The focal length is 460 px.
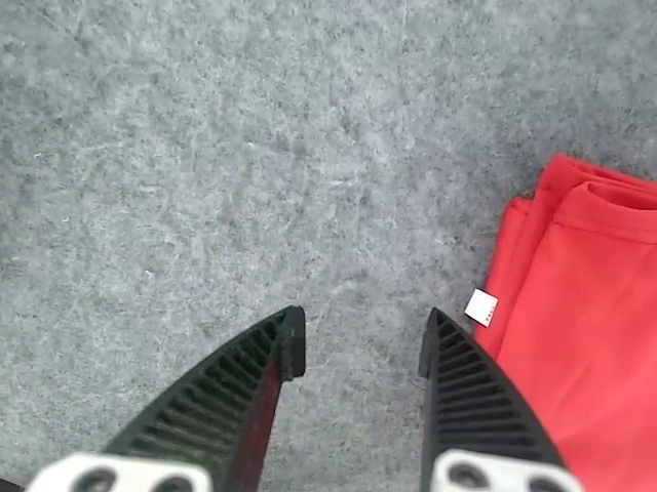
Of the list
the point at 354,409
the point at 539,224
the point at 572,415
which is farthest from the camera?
the point at 354,409

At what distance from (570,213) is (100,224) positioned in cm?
22.1

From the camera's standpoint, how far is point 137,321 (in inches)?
9.76

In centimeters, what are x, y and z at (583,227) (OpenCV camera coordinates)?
(10.5, -0.8, 20.0)

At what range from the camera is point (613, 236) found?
0.664 feet

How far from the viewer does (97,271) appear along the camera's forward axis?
0.24 meters

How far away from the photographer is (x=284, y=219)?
23.9 cm

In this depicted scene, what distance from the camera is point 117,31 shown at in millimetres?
211

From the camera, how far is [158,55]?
21.5 centimetres

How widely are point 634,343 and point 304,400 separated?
0.17 metres

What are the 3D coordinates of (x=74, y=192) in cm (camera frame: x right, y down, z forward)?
(-13.0, -2.7, 22.8)

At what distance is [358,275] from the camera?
0.819 ft

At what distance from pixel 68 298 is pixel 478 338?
214 mm

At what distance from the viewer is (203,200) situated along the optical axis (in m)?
0.23

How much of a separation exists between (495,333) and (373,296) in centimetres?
6.5

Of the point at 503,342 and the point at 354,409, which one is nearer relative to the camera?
the point at 503,342

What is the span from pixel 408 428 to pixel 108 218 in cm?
20.4

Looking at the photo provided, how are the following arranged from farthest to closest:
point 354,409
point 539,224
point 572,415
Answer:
point 354,409 → point 572,415 → point 539,224

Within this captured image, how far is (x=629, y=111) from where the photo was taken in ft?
0.78

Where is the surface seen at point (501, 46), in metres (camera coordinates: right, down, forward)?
(0.079, -0.097, 0.225)

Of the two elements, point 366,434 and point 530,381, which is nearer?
point 530,381

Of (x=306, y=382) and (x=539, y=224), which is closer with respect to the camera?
(x=539, y=224)

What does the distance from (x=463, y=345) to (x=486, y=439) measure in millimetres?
32
